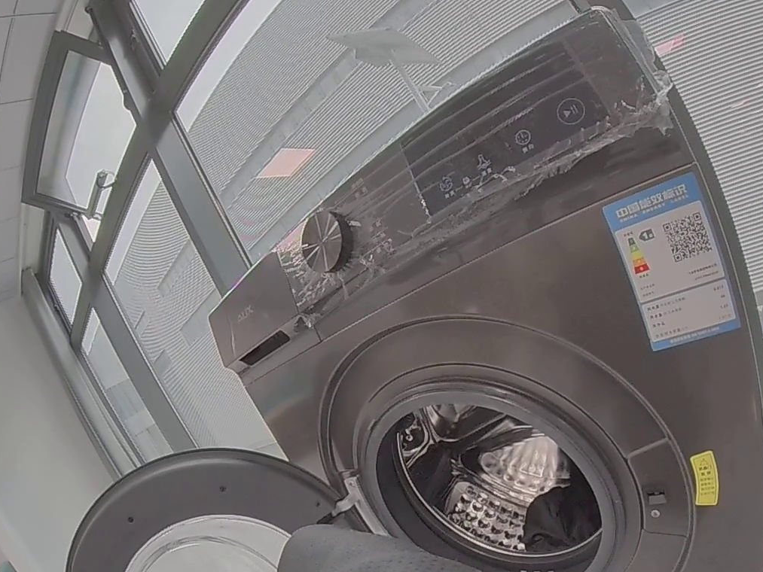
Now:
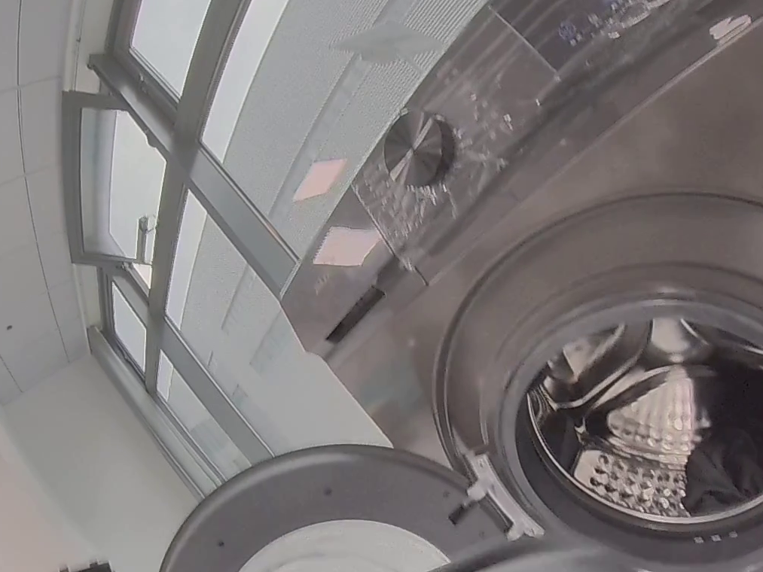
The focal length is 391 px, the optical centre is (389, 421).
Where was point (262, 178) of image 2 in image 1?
[226, 154]
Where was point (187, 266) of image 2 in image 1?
[133, 226]
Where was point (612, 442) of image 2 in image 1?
[481, 477]
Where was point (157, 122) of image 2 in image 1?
[137, 83]
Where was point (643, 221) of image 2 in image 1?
[477, 336]
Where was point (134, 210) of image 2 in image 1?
[94, 163]
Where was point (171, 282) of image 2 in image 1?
[116, 242]
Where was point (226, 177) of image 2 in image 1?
[190, 152]
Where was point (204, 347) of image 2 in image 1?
[135, 308]
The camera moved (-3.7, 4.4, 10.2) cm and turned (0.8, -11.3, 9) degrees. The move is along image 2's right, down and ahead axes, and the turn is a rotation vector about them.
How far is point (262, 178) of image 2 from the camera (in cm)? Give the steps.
Same point in image 1: (226, 154)
Lens distortion: too large to triangulate
Depth by eye: about 135.8 cm
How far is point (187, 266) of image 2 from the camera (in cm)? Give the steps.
Same point in image 1: (133, 226)
Lens distortion: too large to triangulate
Depth by eye: about 199.0 cm
